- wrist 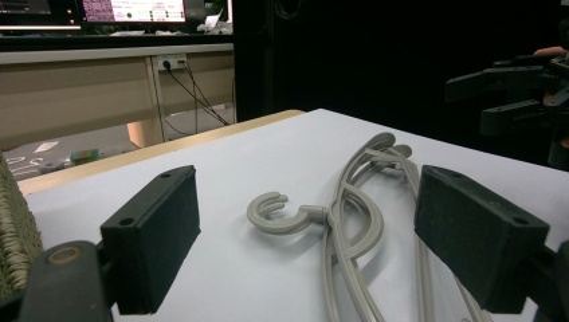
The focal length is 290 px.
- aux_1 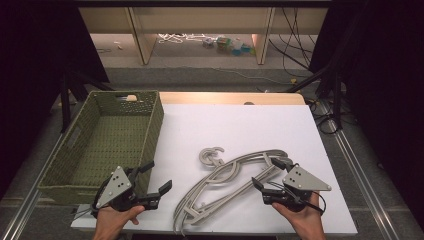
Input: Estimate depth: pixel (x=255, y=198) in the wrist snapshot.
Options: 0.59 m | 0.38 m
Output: 0.38 m
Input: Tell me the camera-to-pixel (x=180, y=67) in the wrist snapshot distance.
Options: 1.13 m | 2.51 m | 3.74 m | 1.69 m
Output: 1.69 m
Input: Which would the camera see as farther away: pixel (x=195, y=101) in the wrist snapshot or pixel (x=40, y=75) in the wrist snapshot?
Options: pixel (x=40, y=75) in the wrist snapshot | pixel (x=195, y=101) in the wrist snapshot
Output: pixel (x=195, y=101) in the wrist snapshot
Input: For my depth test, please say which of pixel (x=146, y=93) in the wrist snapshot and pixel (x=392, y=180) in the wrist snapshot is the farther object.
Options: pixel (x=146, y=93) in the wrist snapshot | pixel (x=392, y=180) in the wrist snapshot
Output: pixel (x=146, y=93) in the wrist snapshot
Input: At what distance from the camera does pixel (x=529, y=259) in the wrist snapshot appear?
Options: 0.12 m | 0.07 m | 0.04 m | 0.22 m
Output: 0.07 m
